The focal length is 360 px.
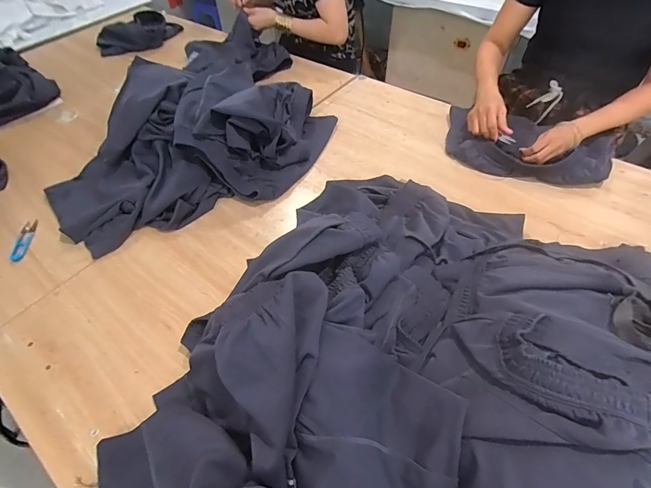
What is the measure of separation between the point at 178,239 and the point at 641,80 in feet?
3.605

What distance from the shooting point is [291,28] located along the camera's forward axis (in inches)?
47.07

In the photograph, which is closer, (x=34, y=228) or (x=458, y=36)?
(x=34, y=228)

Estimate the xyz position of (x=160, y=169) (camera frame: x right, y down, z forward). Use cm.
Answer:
(-36.4, -16.4, 78.2)

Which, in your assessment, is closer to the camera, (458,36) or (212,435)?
(212,435)

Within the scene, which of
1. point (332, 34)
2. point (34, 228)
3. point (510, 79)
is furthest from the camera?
point (332, 34)

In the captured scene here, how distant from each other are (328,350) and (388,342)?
3.83 inches

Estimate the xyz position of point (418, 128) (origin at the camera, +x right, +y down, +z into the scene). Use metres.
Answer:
(0.248, -0.309, 0.980)

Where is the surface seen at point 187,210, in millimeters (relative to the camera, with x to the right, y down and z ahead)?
(-302, -72, 776)

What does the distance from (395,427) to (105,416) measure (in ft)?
1.404

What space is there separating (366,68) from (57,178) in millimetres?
1911

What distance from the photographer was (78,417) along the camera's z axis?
0.534 meters

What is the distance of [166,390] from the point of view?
547 mm

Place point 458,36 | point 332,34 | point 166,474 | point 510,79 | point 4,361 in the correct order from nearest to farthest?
point 166,474, point 4,361, point 510,79, point 332,34, point 458,36

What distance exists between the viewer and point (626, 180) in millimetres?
837

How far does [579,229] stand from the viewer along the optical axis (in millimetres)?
756

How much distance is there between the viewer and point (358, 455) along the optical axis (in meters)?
0.397

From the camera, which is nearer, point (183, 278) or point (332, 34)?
point (183, 278)

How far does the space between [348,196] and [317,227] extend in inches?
8.72

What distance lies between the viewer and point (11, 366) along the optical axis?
0.598 metres

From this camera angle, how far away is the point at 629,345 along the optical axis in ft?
1.313

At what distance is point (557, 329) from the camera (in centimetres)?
40.5

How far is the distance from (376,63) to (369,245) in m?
2.410
